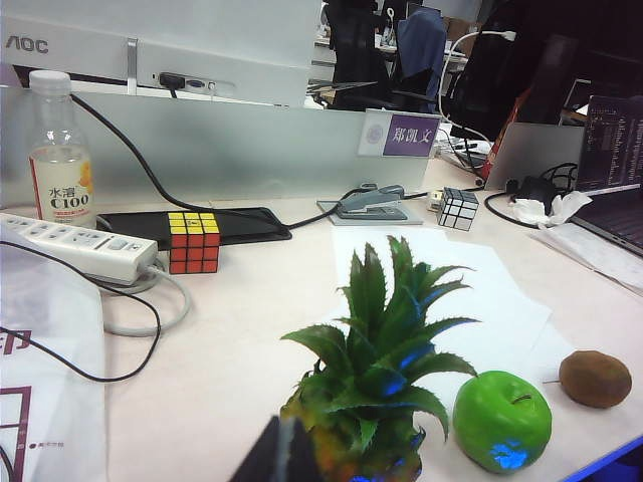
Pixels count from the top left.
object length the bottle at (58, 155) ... 0.175 m.
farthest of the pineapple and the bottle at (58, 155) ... The bottle.
